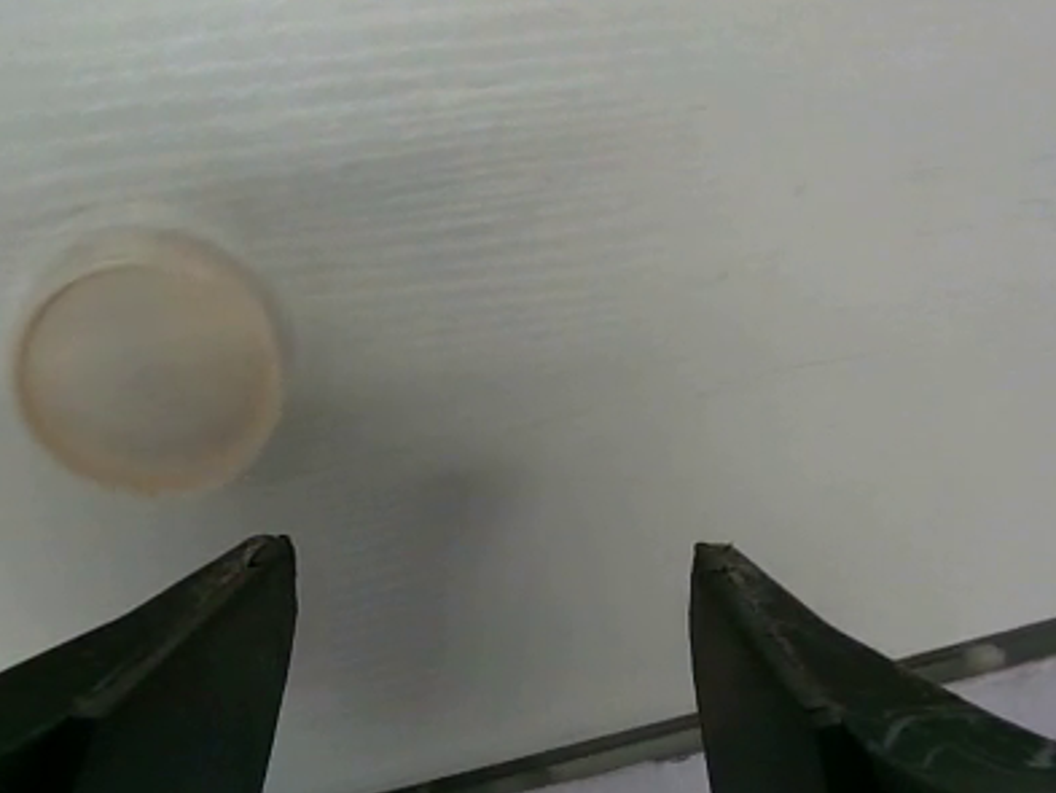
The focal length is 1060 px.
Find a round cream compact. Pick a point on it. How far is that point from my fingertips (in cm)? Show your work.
Where the fingertips would meet: pixel (487, 562), depth ~ 14.9 cm
Round cream compact: pixel (149, 361), depth ~ 19.6 cm
Ahead = object depth - fingertip depth = 19.6 - 14.9 = 4.7 cm
Right of the fingertips ~ -6.5 cm
Down from the fingertips ~ -3.2 cm
Distance = sqrt(ahead**2 + right**2 + down**2) = sqrt(4.7**2 + (-6.5)**2 + (-3.2)**2) = 8.6 cm
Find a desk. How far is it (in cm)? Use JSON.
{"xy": [815, 111], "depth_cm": 21.6}
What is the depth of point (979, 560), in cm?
27.8
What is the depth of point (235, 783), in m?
0.122
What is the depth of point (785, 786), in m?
0.092
